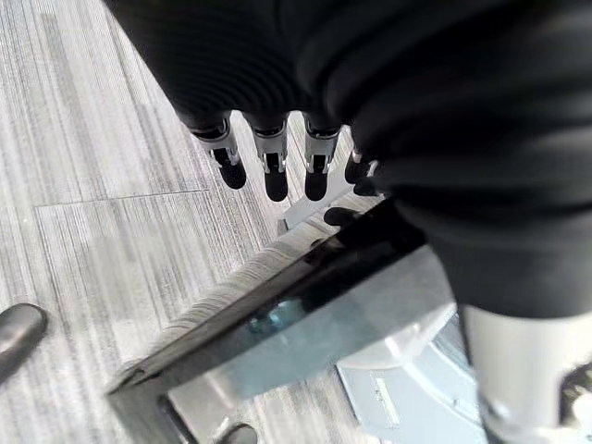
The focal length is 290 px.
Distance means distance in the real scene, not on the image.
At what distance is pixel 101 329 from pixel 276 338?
43.4 centimetres

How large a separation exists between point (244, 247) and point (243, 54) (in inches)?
21.15

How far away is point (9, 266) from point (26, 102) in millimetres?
269

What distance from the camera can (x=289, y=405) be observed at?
1.896ft

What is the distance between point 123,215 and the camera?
1.616ft

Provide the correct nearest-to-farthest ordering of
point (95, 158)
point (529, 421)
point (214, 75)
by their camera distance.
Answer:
1. point (214, 75)
2. point (529, 421)
3. point (95, 158)

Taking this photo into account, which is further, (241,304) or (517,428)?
(241,304)

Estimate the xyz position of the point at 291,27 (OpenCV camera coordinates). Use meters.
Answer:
(-0.002, -0.038, 0.052)

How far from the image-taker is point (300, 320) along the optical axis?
5.02 inches

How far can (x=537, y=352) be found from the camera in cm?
7.7

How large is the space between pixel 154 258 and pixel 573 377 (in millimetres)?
535

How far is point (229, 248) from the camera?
1.865ft

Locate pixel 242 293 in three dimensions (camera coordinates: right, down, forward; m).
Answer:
(-0.030, 0.028, 0.144)

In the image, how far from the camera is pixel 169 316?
0.493 m

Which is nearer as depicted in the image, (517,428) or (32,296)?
(517,428)

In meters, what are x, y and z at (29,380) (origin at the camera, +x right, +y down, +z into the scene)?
(-0.372, 0.194, 0.390)

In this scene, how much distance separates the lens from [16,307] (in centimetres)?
39.9

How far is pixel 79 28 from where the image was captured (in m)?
0.532

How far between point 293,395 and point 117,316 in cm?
35.9

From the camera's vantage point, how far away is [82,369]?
1.385 feet

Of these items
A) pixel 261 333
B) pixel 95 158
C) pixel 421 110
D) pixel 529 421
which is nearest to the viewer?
pixel 421 110

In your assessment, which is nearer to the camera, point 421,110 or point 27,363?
point 421,110

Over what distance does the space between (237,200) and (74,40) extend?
0.405 metres
